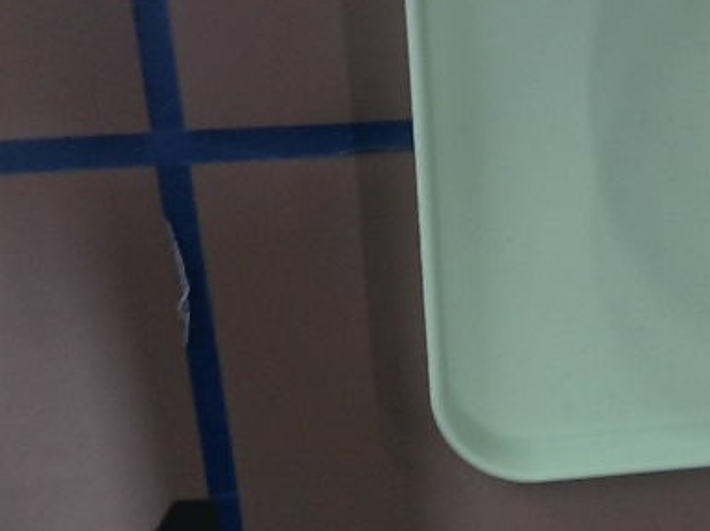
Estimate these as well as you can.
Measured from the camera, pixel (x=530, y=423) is 11 inches away.
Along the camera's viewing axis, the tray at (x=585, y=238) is 11 inches out.
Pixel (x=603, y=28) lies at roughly 10 inches from the camera.
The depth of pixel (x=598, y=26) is 10 inches.
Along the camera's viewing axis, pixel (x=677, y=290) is 11 inches out.
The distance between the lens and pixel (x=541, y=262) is 11 inches.
